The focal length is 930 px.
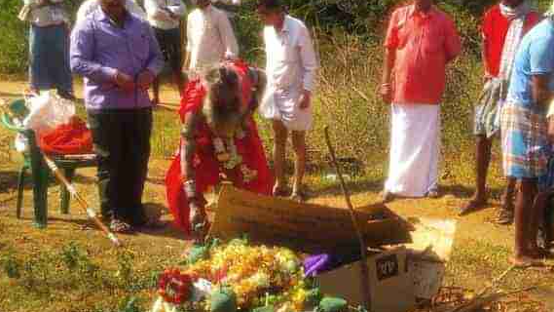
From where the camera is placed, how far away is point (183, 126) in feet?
18.4

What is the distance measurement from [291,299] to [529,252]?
275 cm

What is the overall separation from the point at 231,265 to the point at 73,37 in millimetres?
3415

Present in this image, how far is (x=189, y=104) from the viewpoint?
557 cm

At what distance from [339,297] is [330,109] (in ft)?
21.2

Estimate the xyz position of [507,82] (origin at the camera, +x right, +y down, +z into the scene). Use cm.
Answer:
(181, -58, 717)

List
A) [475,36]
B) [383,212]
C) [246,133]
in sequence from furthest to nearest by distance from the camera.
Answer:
[475,36] → [246,133] → [383,212]

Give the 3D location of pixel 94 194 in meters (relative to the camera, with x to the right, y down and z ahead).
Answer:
(-1.69, 0.36, 8.85)

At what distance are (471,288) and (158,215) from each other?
308 centimetres

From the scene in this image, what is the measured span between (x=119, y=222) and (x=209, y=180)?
2054 millimetres

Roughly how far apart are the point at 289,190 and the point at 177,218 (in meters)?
2.92

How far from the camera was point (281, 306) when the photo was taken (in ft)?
13.7

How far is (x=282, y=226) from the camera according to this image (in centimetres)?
468

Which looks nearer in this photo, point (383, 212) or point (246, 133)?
point (383, 212)

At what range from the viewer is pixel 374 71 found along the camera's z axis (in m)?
12.0

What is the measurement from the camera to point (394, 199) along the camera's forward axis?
27.6 ft

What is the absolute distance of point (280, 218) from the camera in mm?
4661

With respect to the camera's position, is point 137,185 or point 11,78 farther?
point 11,78

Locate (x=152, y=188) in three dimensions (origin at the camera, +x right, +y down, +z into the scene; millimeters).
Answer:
(-1192, 317, 9076)

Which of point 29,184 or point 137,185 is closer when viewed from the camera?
point 137,185

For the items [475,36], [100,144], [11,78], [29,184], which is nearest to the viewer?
[100,144]

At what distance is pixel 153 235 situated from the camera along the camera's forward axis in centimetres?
744

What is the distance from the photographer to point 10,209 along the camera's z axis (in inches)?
325
